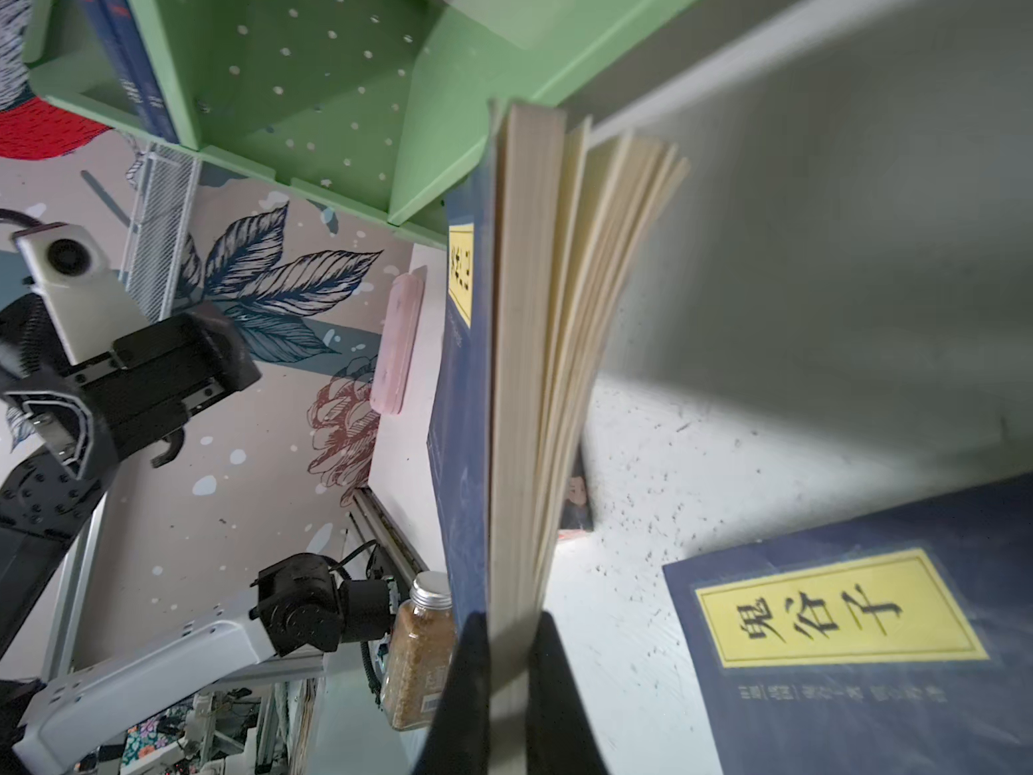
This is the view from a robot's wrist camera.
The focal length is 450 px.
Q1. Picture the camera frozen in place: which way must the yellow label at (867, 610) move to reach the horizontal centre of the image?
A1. left

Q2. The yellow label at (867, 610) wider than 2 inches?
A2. nope

